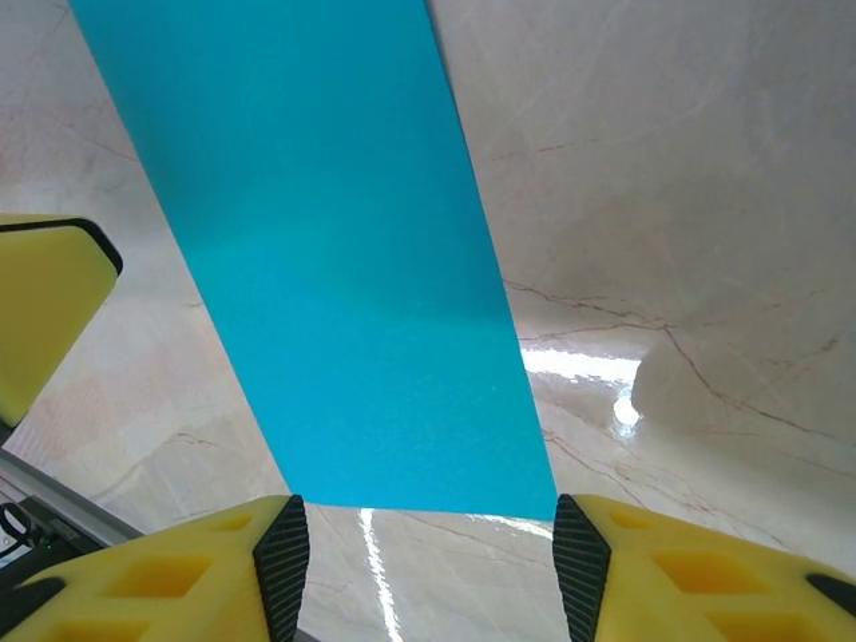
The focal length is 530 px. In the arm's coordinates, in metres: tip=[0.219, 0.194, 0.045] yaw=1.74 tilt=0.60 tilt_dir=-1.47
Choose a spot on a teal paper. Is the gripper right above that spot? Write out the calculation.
Teal paper: pixel (292, 126)
Where the gripper would land: (521, 418)
Offset right in the image ≈ -0.064 m
Offset up in the image ≈ 0.062 m
Image right, in the arm's axes = (cos(yaw), sin(yaw)) = (cos(1.74), sin(1.74)) = (-0.168, 0.986)
Image up, in the arm's axes = (-sin(yaw), cos(yaw)) = (-0.986, -0.168)
Move = offset right * image right + offset up * image up = -0.064 * (-0.168, 0.986) + 0.062 * (-0.986, -0.168) = (-0.050, -0.074) m
Target = tip + move = (0.219, 0.194) + (-0.050, -0.074) = (0.169, 0.120) m
Distance to move = sqrt((-0.050)^2 + (-0.074)^2) = 0.089 m
Lined up (within 0.02 m)? 0.089 >= 0.02, so no
